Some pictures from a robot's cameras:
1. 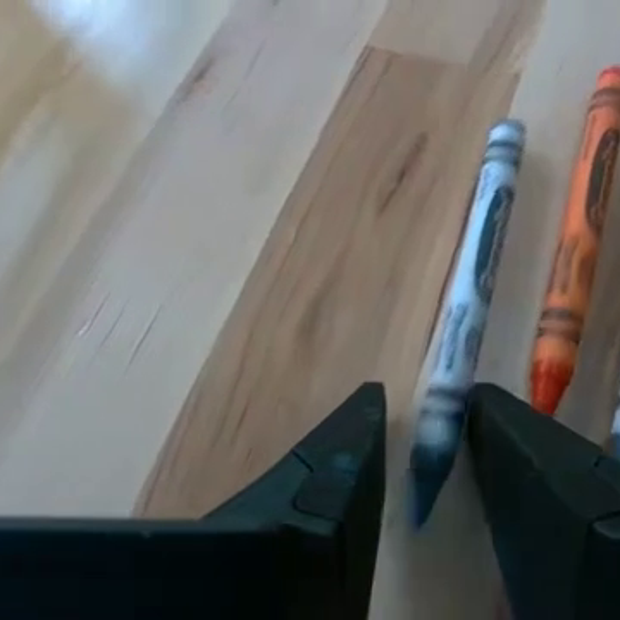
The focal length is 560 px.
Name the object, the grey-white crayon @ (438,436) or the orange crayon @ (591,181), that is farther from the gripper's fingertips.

orange crayon

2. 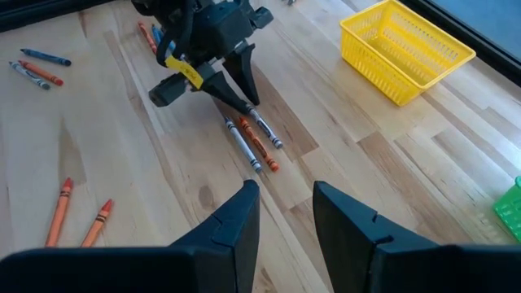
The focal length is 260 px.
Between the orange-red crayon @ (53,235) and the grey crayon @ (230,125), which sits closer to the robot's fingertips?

grey crayon

